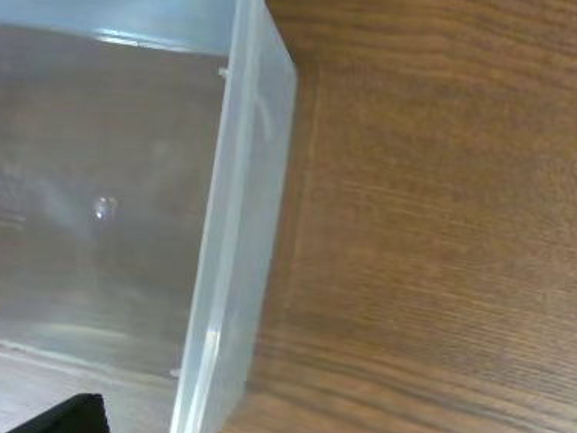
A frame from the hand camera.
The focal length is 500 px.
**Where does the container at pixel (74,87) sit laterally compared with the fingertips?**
left 0.133 metres

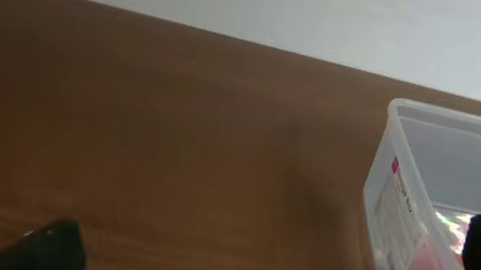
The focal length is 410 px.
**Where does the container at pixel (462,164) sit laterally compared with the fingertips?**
right 0.171 metres

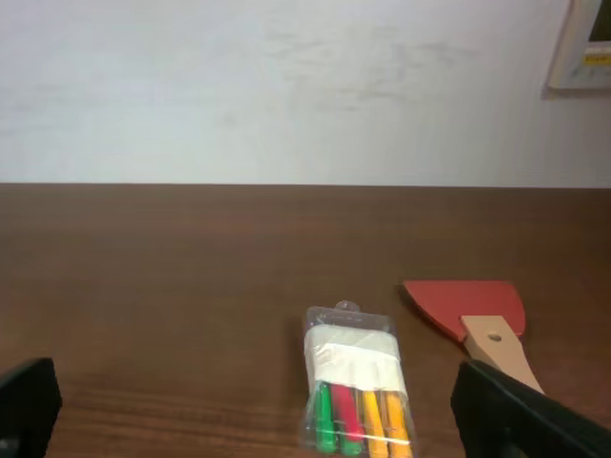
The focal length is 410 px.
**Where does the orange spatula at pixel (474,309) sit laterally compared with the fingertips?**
right 0.189 metres

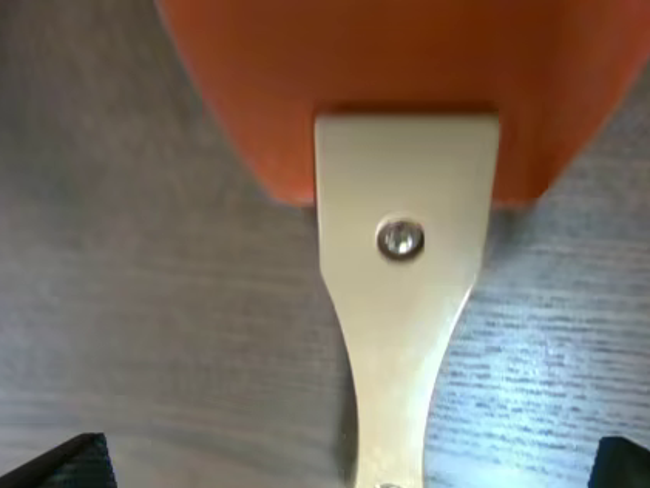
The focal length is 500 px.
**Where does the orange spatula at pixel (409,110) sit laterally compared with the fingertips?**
right 0.012 metres

